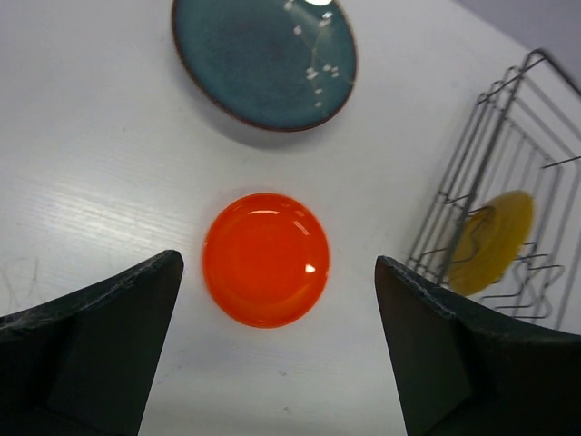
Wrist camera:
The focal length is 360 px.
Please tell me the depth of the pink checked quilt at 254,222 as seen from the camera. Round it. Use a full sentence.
I don't see any pink checked quilt in this image.

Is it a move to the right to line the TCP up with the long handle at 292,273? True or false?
I don't see the long handle anywhere in the frame.

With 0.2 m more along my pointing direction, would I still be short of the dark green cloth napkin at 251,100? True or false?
No dark green cloth napkin in view, so I can't say.

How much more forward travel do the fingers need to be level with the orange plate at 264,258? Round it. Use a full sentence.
Along the gripper's pointing direction, the orange plate at 264,258 lies ahead of the fingertips by 0.14 m.

